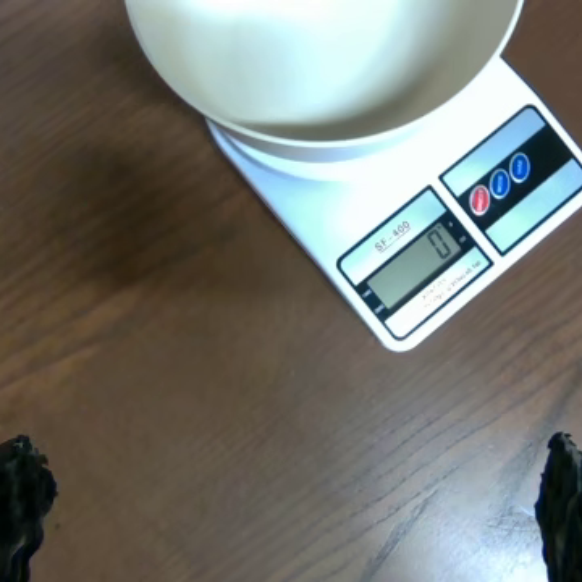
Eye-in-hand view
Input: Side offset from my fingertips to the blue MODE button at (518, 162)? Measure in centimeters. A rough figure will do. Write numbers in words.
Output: twelve centimetres right
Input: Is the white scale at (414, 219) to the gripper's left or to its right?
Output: right
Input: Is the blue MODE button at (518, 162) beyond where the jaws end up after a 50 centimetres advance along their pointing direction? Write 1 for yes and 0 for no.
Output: 0
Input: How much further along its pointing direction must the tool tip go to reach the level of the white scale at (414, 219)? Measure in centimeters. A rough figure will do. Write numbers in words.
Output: twenty centimetres
